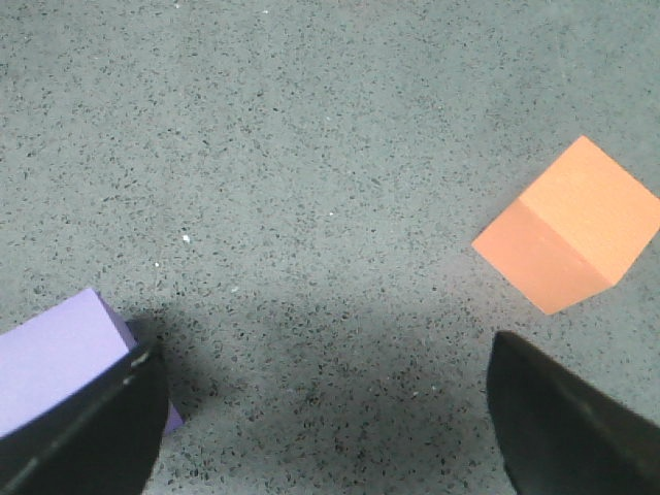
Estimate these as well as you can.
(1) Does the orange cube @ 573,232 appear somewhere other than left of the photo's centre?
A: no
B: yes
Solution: B
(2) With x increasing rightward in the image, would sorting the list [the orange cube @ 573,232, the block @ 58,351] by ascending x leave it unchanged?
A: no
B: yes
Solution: A
